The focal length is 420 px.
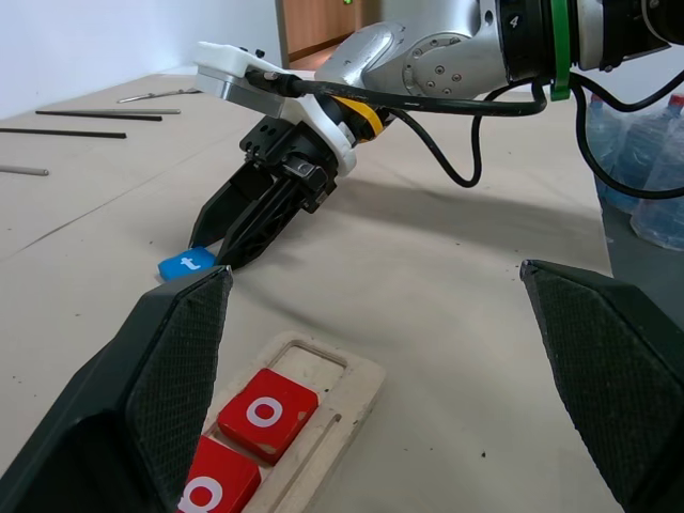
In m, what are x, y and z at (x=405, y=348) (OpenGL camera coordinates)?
(0.030, -0.044, -0.205)

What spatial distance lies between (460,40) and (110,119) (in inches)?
19.17

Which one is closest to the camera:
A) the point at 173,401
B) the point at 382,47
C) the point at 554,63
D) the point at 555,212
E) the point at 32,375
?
the point at 173,401

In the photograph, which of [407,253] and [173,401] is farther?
[407,253]

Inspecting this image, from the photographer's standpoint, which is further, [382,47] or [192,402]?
[382,47]

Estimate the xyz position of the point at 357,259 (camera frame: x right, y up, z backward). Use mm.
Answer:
(9, -1, -266)

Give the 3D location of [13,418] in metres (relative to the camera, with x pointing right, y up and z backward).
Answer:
(-0.146, -0.071, -0.183)

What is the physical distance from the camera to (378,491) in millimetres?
151

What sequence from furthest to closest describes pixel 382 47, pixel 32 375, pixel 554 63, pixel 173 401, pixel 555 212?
pixel 555 212
pixel 382 47
pixel 554 63
pixel 32 375
pixel 173 401

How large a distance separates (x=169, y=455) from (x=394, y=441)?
0.117 metres

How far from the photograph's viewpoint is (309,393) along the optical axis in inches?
6.89

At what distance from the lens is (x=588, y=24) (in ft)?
0.720

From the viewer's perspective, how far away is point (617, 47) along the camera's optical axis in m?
0.225

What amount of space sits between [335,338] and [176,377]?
14.6 centimetres

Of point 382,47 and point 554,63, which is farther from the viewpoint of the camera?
point 382,47

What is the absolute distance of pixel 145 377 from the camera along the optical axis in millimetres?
61

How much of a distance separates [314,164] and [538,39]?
0.142m

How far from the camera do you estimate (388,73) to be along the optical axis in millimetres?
266

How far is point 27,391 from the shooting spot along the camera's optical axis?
19.4 cm

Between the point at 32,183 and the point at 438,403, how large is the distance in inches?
16.38

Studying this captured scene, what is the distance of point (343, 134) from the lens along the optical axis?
265 millimetres

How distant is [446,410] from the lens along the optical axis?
175 mm

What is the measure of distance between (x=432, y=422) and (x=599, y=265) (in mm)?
154
